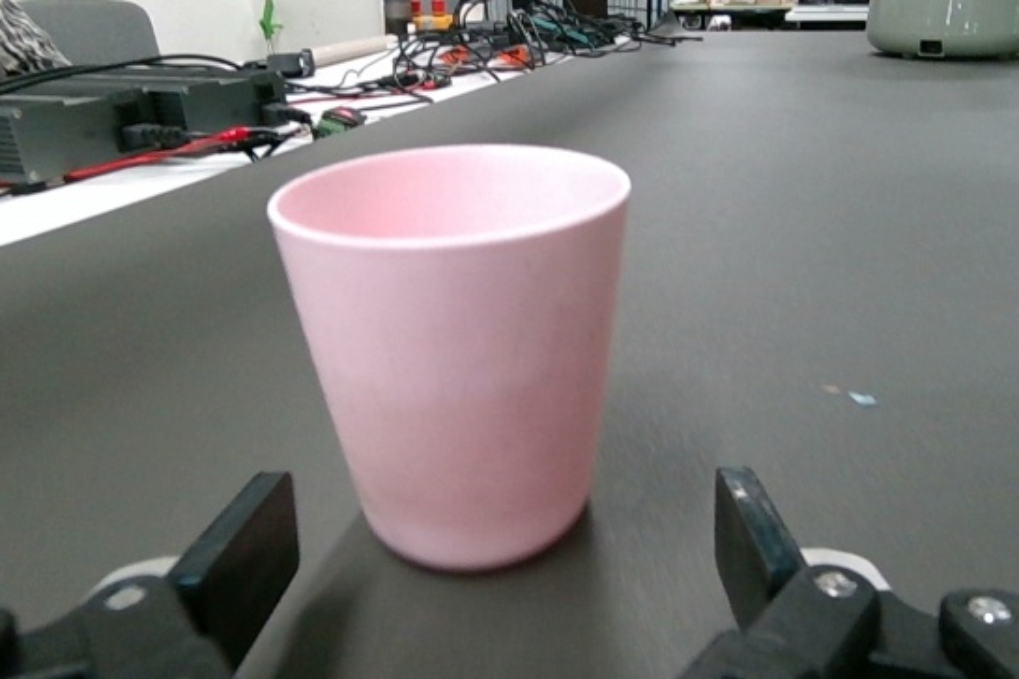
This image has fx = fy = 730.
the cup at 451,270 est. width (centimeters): 6.1
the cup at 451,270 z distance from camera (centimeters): 12.5
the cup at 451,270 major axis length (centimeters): 10.1
